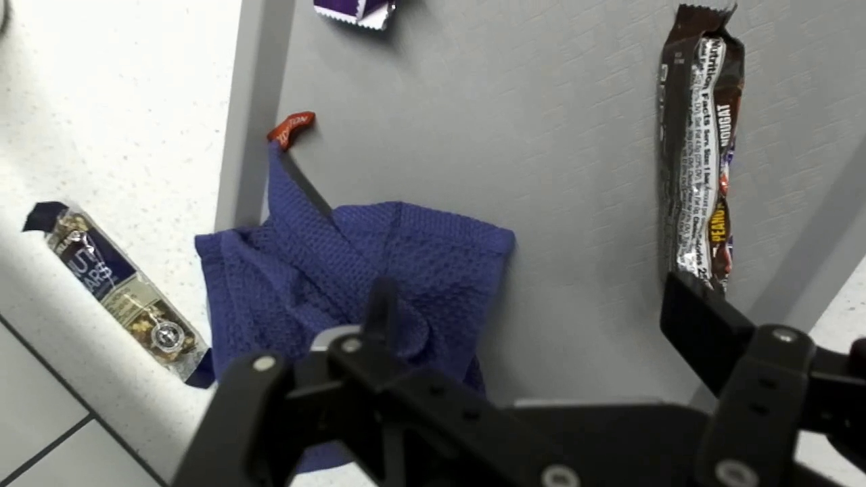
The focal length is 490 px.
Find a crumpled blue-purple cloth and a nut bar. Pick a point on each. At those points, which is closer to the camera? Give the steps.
Crumpled blue-purple cloth: at (433, 250), depth ≈ 25.6 cm
Nut bar: at (124, 291), depth ≈ 32.6 cm
Compare the depths: 25.6 < 32.6
Closer to the camera: crumpled blue-purple cloth
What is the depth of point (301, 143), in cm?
27.4
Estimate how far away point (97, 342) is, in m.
0.372
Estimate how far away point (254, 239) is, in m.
0.261
